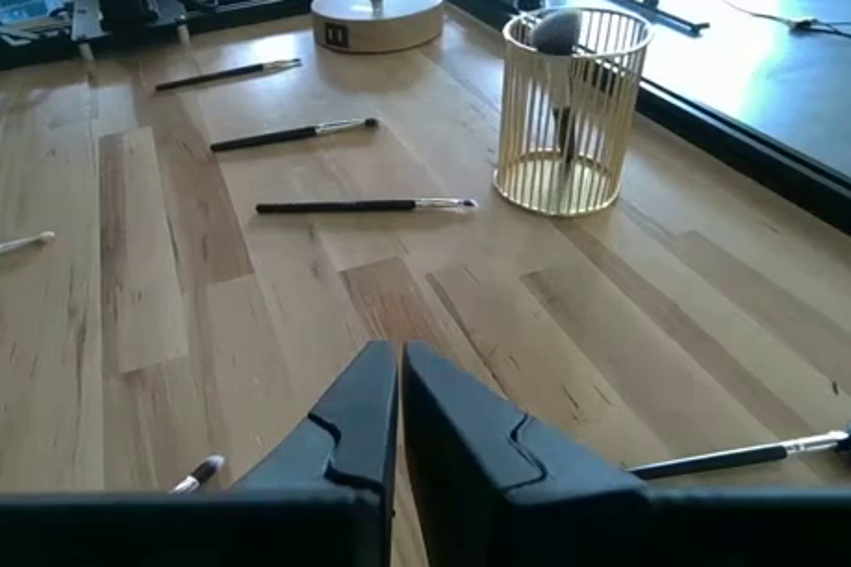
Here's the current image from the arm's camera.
Query: Could you work out the distance between the ribbed cup at x=571, y=108 and the table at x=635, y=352? Give it in inches.
Result: 5.5
Query: I need the length of the ribbed cup. Give it in inches.
Result: 4.6
Query: Can you tell whether the ribbed cup is broader than 5.9 in? Reply YES or NO.
Result: NO
Query: At what distance from the camera does the ribbed cup appear? Give it in inches.
Result: 13.2
Query: Estimate the camera's range to the table. Give it in inches.
Result: 11.0
